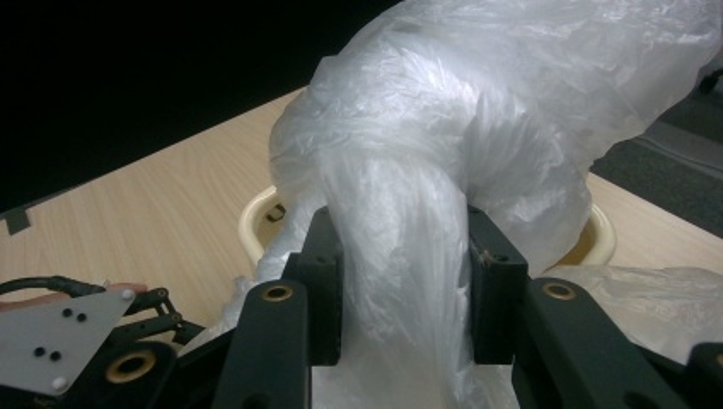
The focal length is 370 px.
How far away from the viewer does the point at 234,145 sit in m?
0.51

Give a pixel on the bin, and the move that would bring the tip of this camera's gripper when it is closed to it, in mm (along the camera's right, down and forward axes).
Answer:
[256,218], offset (-69, 2, 103)

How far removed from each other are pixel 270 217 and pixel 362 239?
0.537ft

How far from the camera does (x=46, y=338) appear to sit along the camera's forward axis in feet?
0.62

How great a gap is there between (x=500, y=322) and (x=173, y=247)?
0.40 m

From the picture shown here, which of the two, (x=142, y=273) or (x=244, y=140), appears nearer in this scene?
(x=142, y=273)

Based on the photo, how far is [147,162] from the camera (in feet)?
1.64

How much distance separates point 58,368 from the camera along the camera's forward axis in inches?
7.42

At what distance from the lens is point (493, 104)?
0.290 feet

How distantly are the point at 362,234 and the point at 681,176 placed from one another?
5.232 ft

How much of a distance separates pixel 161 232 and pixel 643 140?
64.13 inches

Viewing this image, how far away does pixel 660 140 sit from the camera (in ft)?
4.50

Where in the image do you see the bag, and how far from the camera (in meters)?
(401, 256), 0.075 meters

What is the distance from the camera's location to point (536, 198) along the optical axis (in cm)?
10.2

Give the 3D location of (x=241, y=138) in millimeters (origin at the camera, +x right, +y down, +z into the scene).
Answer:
(-167, -92, 516)

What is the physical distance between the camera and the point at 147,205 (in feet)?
1.45

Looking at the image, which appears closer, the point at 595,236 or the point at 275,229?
the point at 595,236

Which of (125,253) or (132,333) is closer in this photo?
(132,333)

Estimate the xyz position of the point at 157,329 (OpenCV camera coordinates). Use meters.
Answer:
(-0.151, 0.093, 0.274)
